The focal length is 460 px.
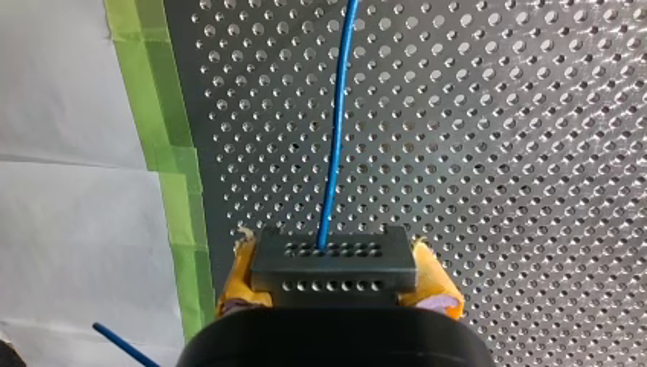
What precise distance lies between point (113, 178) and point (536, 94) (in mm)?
388

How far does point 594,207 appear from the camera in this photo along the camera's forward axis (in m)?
0.401

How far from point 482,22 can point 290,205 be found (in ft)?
0.737

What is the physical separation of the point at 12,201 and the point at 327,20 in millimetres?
383

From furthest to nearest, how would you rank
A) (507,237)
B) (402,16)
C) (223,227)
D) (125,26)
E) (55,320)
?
(55,320) → (223,227) → (507,237) → (125,26) → (402,16)

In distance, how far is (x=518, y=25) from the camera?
1.118 feet

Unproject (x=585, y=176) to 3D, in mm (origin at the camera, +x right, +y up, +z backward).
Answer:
(218, 17, -388)

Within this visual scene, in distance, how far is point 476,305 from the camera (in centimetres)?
46.8

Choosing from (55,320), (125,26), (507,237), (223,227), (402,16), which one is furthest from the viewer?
(55,320)

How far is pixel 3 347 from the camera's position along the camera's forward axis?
24.75 inches

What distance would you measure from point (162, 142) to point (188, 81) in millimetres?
66

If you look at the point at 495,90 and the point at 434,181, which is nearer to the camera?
the point at 495,90

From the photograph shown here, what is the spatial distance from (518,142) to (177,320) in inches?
15.97

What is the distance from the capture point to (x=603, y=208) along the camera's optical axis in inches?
15.72

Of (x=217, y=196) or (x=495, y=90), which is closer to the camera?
(x=495, y=90)

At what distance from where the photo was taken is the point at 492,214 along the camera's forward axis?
0.415m

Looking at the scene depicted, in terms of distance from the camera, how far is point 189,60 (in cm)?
38.4

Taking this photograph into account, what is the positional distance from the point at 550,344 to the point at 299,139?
0.333 metres

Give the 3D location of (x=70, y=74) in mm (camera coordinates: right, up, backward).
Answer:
(-223, 107, -404)

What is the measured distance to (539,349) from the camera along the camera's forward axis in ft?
1.580

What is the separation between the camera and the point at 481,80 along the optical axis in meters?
0.362

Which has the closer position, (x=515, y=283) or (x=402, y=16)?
(x=402, y=16)

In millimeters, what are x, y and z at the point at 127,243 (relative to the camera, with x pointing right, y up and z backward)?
(-210, -50, -490)
